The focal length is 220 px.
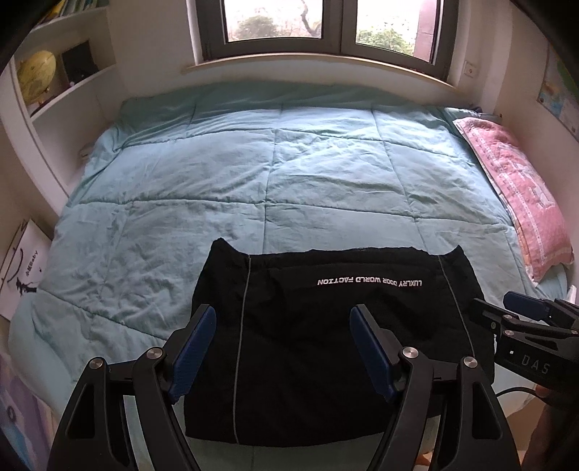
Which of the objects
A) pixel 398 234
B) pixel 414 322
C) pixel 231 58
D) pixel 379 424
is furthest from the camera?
pixel 231 58

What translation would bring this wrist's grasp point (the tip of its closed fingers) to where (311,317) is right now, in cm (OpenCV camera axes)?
(3.5, 6.0, 15.7)

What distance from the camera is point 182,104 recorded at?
75.4 cm

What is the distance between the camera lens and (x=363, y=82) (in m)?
0.72

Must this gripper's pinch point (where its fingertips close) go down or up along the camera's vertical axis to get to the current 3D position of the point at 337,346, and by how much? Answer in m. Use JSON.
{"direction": "down", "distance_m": 0.095}

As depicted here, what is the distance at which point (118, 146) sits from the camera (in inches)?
27.20

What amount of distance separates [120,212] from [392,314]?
68.7 centimetres

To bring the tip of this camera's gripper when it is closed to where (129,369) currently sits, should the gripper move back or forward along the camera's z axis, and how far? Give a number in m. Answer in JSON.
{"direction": "back", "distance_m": 0.065}

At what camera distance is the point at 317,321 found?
28.3 centimetres

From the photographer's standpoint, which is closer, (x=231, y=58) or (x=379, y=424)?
(x=379, y=424)

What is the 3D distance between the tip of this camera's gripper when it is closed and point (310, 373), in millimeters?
176

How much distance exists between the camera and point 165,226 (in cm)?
46.9

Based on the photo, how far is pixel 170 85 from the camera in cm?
72.6

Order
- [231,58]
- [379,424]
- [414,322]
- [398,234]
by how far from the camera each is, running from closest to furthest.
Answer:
[379,424] → [414,322] → [398,234] → [231,58]

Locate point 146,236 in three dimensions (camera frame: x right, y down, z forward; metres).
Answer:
(-0.331, -0.025, 0.458)

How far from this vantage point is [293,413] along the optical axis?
21.6 centimetres

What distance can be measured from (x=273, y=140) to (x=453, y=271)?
1.987 feet

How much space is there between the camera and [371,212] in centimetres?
49.7

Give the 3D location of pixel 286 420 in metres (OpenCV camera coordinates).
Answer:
(0.001, 0.209, 0.210)

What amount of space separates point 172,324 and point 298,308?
0.767 ft

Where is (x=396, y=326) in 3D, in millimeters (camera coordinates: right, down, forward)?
(159, 114, 277)

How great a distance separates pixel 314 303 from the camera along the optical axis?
11.59 inches

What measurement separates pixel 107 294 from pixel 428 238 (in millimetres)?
767

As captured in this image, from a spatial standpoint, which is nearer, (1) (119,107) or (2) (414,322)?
(2) (414,322)

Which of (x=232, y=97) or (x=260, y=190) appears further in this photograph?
(x=232, y=97)

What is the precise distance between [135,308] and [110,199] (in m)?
0.41

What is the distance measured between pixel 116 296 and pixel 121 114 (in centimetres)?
95.7
